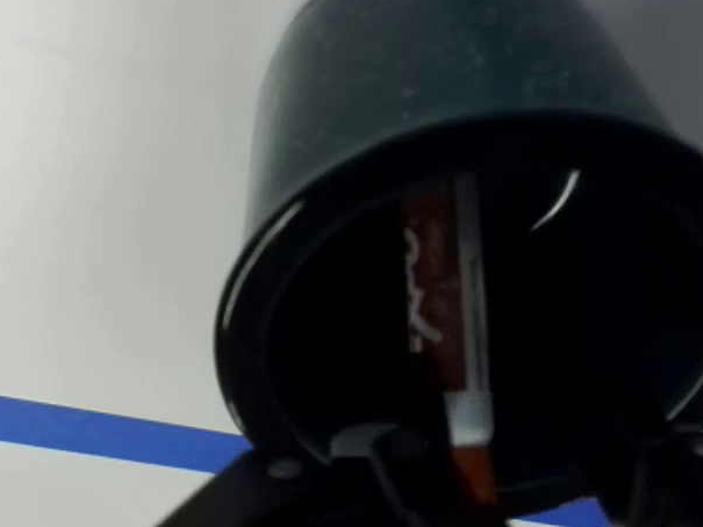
Give an estimate of the distance between the cup near (456, 44) and the red marker near (439, 287).
=> 50mm
Looking at this photo, what's the depth of the cup near (456, 44)?
=> 165mm
Can you tell how much farther the camera is from the point at (91, 4) than from the red marker near (439, 287)?
=> 31mm
Distance from the point at (91, 4) to the point at (214, 79)?
=> 35mm
Is it the point at (214, 221) or the point at (378, 6) that's farther from the camera?
=> the point at (214, 221)
How far away from the viewer does the point at (214, 79) sit?
=> 228mm
Which one's nearer, the point at (700, 158) or the point at (12, 410)?
=> the point at (700, 158)
Say the depth of the point at (457, 417).
=> 178mm
